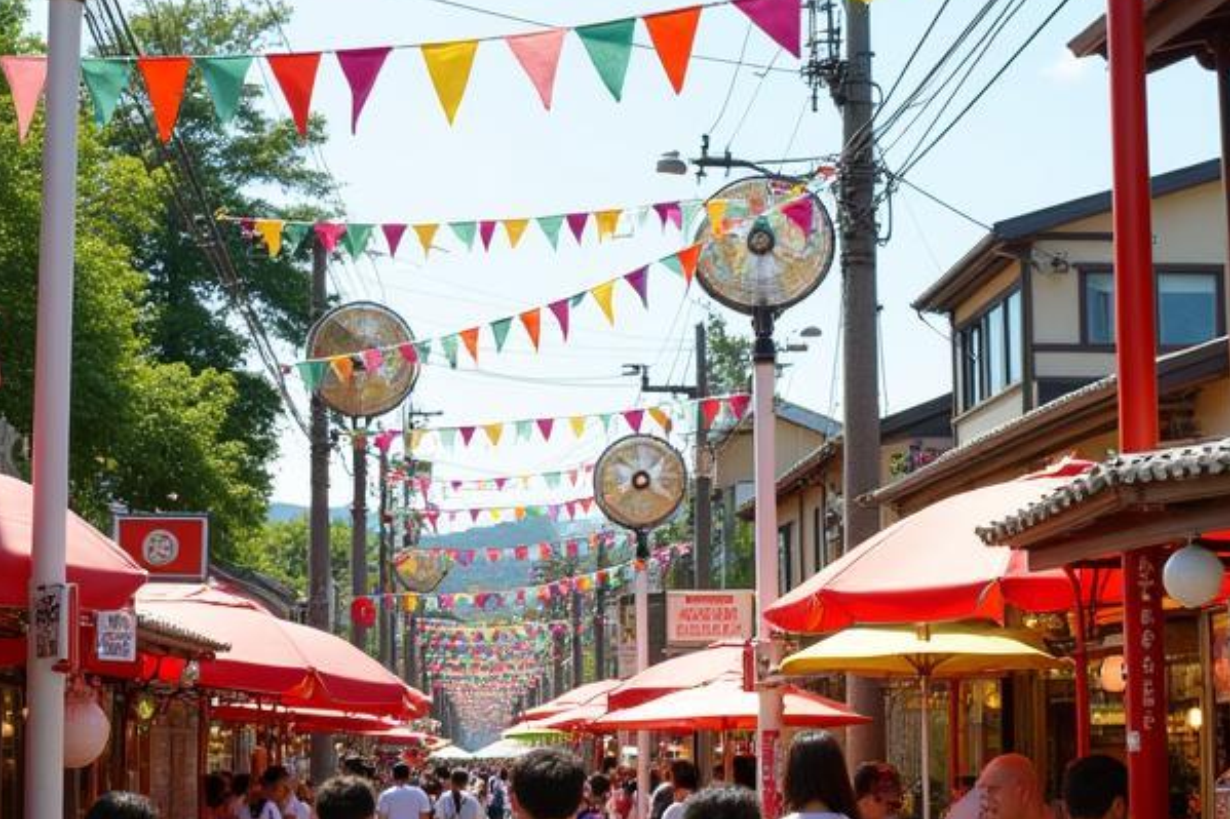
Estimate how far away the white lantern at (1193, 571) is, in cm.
821.9
